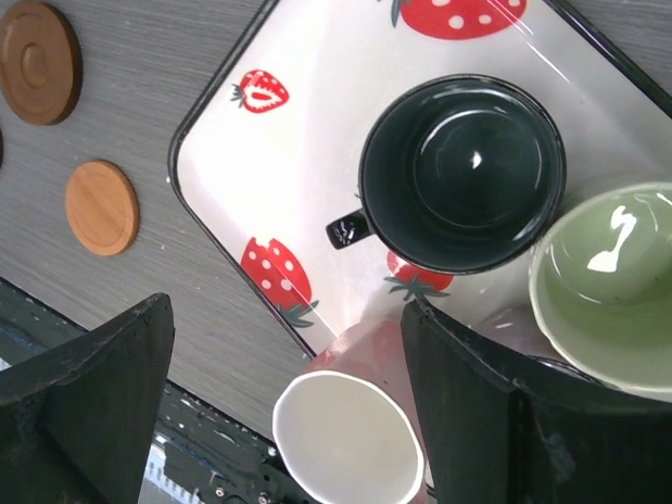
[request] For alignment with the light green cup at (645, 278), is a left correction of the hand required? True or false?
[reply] False
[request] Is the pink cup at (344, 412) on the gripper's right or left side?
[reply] right
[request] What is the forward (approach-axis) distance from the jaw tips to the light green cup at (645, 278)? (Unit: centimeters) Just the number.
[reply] 6.9
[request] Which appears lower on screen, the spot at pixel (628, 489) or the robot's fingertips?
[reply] The spot at pixel (628, 489)
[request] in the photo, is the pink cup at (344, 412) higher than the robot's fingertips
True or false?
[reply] False
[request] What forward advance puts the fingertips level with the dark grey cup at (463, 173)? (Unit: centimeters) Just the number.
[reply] 13.8
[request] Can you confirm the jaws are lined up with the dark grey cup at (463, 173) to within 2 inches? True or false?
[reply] False
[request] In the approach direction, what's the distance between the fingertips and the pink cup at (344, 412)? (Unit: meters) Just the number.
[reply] 0.013
